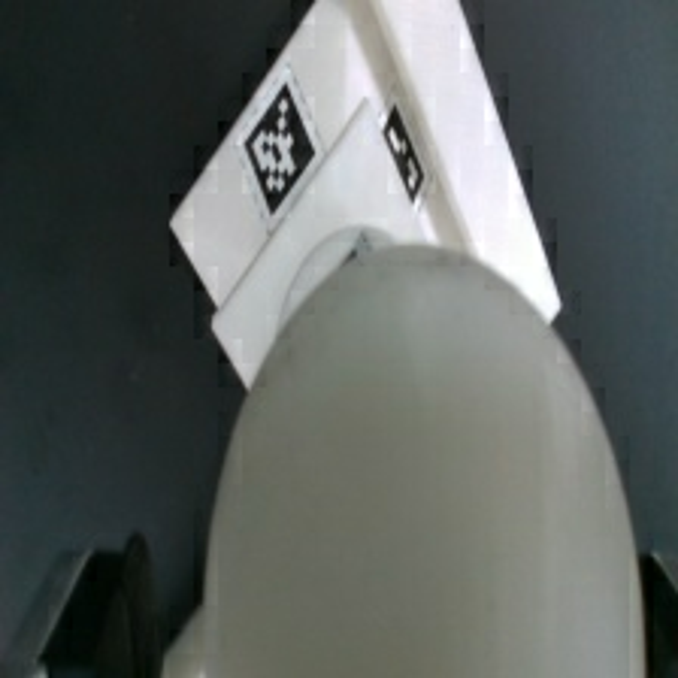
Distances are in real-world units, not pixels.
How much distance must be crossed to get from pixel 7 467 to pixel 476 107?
20.5cm

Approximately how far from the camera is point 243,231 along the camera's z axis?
0.17m

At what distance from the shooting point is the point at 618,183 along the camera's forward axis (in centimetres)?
21.0

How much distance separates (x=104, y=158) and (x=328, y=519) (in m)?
0.15

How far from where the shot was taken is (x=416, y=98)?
16.4cm

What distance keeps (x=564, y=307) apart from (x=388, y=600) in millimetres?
185

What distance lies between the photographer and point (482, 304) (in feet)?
0.23

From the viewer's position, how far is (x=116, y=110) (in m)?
0.18

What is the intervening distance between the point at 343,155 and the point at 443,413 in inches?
2.93

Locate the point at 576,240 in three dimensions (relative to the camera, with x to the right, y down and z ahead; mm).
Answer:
(103, -23, 213)

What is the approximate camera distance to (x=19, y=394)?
19.5 centimetres

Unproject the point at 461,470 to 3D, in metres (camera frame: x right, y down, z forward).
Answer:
(0.016, 0.010, 0.064)

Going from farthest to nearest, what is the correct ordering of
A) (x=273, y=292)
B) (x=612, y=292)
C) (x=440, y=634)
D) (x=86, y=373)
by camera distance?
(x=612, y=292) → (x=86, y=373) → (x=273, y=292) → (x=440, y=634)

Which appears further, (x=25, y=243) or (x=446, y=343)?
(x=25, y=243)

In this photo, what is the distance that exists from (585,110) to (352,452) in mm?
180

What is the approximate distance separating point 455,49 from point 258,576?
129mm

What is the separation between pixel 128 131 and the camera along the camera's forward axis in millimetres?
180

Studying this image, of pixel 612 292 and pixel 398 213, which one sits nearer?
pixel 398 213

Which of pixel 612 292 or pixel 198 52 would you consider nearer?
pixel 198 52

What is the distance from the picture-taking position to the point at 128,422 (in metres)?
0.20

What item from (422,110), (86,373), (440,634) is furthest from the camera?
(86,373)

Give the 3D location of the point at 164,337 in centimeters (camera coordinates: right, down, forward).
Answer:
(-7.4, 0.1, 19.8)

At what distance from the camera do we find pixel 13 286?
186mm
